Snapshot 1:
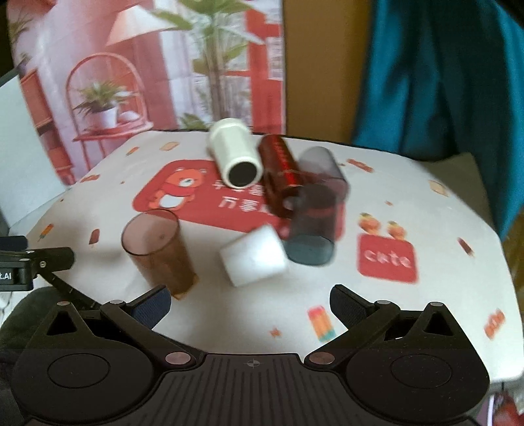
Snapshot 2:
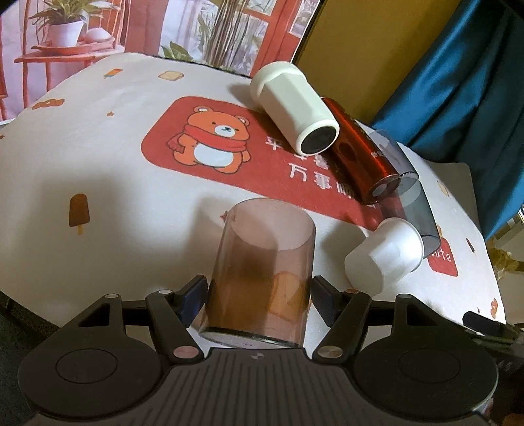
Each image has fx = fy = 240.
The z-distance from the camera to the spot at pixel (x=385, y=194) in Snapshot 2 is 29.3 centimetres.
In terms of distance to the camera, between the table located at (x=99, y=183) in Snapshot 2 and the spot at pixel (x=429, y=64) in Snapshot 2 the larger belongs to the spot at pixel (x=429, y=64) in Snapshot 2.
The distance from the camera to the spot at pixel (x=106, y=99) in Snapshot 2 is 27.7 centimetres.
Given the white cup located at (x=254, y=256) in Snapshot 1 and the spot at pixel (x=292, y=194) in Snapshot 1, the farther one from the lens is the spot at pixel (x=292, y=194) in Snapshot 1.
